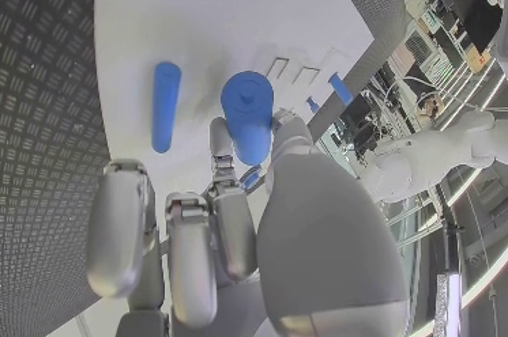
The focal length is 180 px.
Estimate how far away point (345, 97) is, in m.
0.25
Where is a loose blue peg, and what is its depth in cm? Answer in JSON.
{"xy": [165, 103], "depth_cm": 8.6}
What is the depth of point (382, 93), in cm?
69.8
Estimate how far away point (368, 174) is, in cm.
34.0
